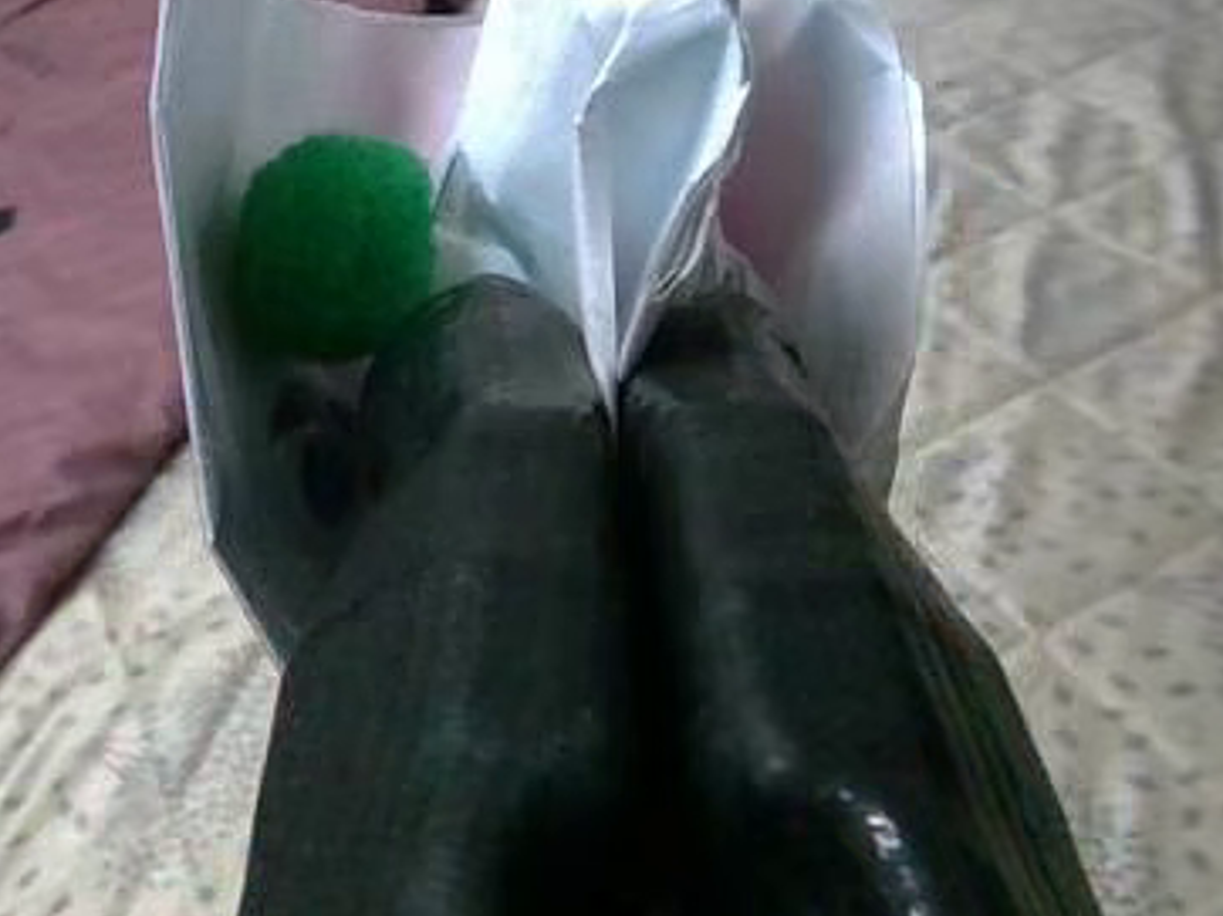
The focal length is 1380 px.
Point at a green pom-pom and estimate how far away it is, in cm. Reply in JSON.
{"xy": [336, 214], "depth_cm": 9.8}
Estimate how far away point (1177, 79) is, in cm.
76.6
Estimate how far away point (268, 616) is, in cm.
9.4
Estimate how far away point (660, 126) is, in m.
0.085
